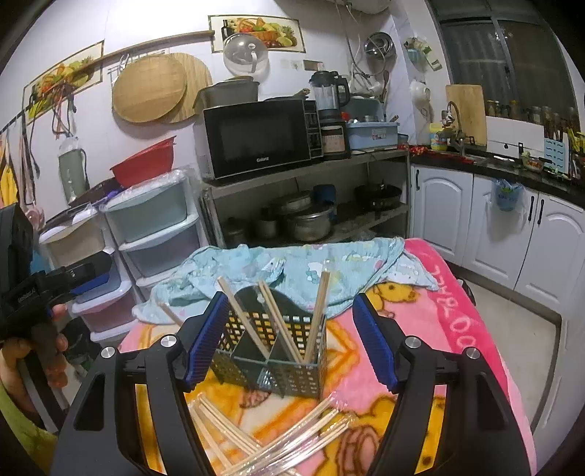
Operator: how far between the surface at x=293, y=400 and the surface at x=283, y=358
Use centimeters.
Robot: That's roughly 8.4 cm.
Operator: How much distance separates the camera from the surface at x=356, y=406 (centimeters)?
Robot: That's 24.3 cm.
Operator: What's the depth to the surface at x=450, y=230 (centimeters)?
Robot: It's about 110.1 cm away.
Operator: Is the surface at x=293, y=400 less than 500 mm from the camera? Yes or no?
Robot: yes
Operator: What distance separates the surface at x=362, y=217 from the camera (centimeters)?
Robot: Looks like 120.8 cm.
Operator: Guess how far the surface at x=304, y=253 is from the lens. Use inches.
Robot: 25.8 in or so.
